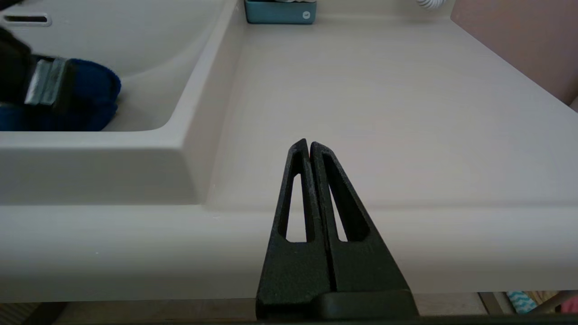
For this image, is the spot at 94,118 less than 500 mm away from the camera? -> Yes.
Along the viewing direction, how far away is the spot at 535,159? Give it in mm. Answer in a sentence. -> The z-distance from the camera to the spot at 535,159 is 279 mm.
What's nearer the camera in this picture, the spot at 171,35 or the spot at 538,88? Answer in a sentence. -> In this photo, of the spot at 171,35 and the spot at 538,88, the one closer to the camera is the spot at 538,88.
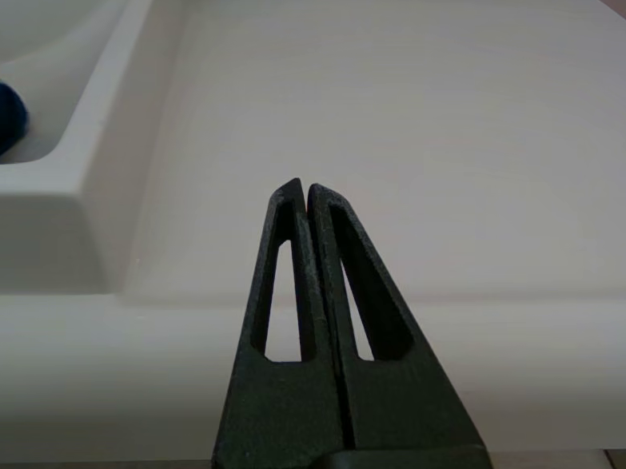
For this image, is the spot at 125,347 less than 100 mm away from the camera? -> No.
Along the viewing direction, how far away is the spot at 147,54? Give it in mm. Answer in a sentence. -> The z-distance from the camera to the spot at 147,54 is 298 mm.
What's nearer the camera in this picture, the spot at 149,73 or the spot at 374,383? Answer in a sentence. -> In this photo, of the spot at 149,73 and the spot at 374,383, the one closer to the camera is the spot at 374,383.
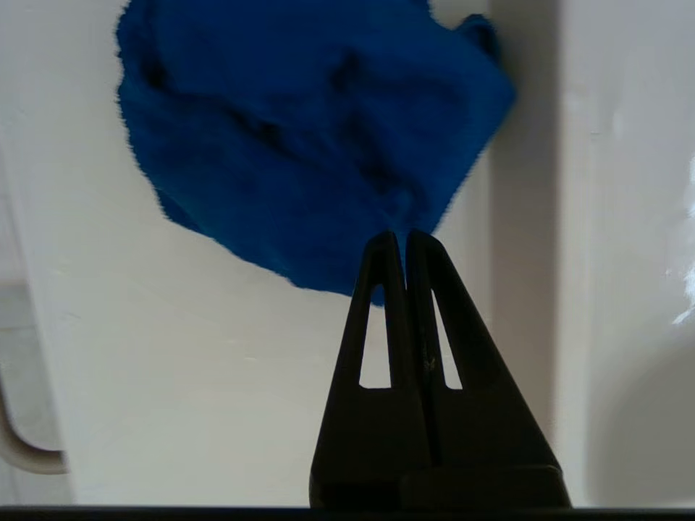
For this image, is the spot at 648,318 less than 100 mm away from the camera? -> No.
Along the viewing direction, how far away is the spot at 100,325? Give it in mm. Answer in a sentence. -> The z-distance from the camera to the spot at 100,325 is 233 mm.
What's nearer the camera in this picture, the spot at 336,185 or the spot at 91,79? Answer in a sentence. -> In this photo, of the spot at 336,185 and the spot at 91,79, the one closer to the camera is the spot at 336,185.
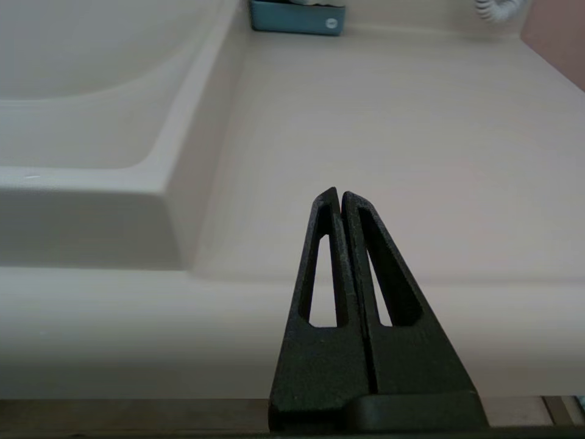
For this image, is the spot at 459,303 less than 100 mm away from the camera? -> No.
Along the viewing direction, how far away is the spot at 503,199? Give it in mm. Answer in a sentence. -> The z-distance from the camera to the spot at 503,199 is 294 mm.
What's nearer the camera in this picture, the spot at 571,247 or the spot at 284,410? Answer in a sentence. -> In this photo, of the spot at 571,247 and the spot at 284,410, the one closer to the camera is the spot at 284,410.
